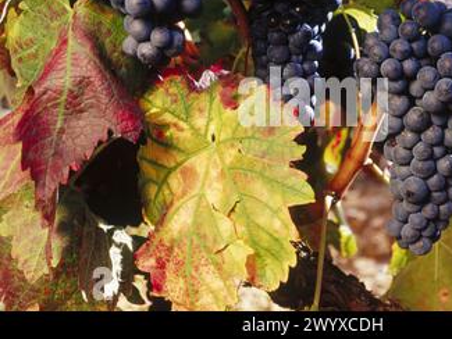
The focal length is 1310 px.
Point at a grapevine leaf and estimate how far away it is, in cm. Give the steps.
Location: (214, 195)
Edge pixels: (203, 92), (228, 306)
Span in the image = √((228 − 203)² + (306 − 92)²) = 215 px
Physical span ≈ 14.5 cm
Distance from the camera = focal length × physical span / span in the image = 1310 × 14.5 / 215 = 88.3 cm
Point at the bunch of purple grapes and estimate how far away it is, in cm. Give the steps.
Location: (431, 106)
Edge pixels: (417, 253), (442, 3)
Span in the image = √((442 − 417)² + (253 − 3)²) = 251 px
Physical span ≈ 16.5 cm
Distance from the camera = focal length × physical span / span in the image = 1310 × 16.5 / 251 = 86.1 cm
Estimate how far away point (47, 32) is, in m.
0.879
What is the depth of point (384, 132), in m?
0.888
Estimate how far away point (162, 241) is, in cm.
88.6
